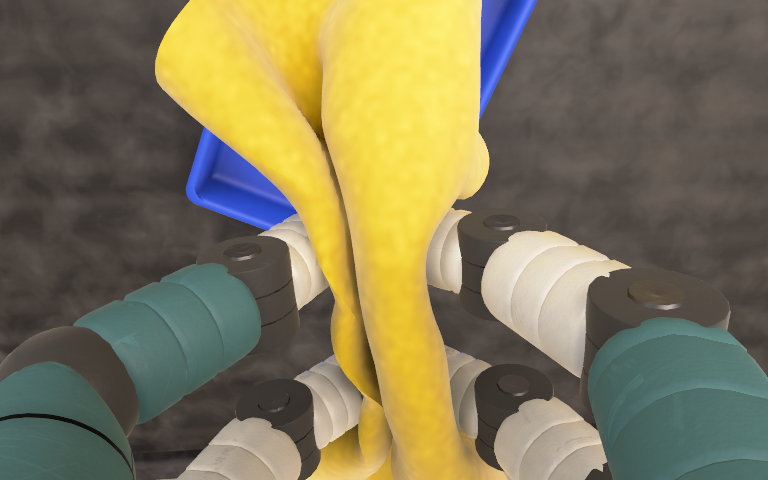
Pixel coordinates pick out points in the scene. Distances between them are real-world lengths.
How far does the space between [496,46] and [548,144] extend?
4.82 inches

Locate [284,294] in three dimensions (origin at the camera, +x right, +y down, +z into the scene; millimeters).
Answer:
(-17, 10, 104)

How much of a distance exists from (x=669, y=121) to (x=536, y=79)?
141mm

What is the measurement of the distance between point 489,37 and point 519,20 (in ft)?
0.188

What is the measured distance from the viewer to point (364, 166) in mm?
104

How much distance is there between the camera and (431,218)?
0.343ft

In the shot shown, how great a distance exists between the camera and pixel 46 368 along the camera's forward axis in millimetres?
72

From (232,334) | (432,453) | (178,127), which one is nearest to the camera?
(232,334)

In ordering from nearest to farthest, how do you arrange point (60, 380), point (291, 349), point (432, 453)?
point (60, 380), point (432, 453), point (291, 349)

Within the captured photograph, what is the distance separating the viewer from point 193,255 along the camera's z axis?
2.063 feet

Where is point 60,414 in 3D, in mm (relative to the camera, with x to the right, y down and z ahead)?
(-35, 19, 65)

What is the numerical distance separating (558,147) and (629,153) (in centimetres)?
7.2

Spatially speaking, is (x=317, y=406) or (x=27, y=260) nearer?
(x=317, y=406)

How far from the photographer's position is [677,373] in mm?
64

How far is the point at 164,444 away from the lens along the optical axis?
0.730 m

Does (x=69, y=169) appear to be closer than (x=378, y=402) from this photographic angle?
No

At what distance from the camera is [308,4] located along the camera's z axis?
0.398 feet

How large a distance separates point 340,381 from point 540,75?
19.47 inches

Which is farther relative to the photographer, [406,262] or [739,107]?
[739,107]

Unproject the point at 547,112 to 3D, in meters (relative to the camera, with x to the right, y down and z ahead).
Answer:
(0.158, -0.123, 0.575)

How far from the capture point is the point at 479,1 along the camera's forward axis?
11.6cm

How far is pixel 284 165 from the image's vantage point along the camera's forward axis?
0.105 meters

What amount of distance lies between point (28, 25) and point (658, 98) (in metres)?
0.588
